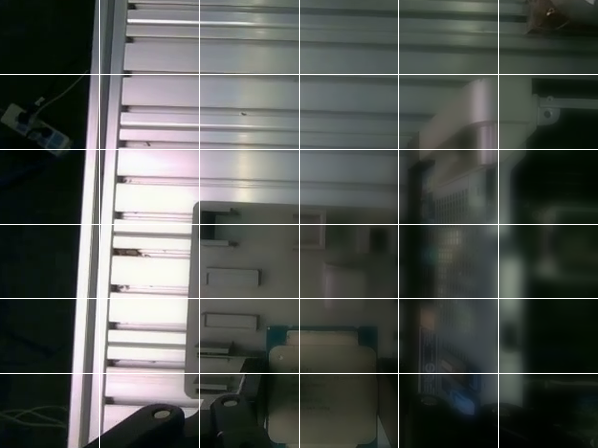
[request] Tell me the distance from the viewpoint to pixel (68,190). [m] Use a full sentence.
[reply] The depth of pixel (68,190) is 1.228 m.
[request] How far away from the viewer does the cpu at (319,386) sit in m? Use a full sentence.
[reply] Measured from the camera, the cpu at (319,386) is 0.143 m away.
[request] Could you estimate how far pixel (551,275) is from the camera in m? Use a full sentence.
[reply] The range from the camera to pixel (551,275) is 0.384 m.
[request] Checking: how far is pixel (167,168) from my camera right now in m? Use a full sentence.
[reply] The distance from the camera to pixel (167,168) is 0.415 m.
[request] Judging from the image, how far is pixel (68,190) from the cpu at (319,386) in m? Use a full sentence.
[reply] The Euclidean distance from pixel (68,190) to the cpu at (319,386) measures 1.336 m.
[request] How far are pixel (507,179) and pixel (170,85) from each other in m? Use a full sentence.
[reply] The direct distance between pixel (507,179) and pixel (170,85) works out to 0.352 m.
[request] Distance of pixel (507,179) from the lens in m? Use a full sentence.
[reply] Seen from the camera, pixel (507,179) lies at a depth of 0.257 m.
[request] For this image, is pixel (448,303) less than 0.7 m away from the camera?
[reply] Yes.
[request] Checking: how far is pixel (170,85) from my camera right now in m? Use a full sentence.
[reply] The scene depth at pixel (170,85) is 0.421 m.
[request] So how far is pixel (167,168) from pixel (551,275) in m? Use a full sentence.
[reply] From pixel (167,168) to pixel (551,275) it is 0.421 m.
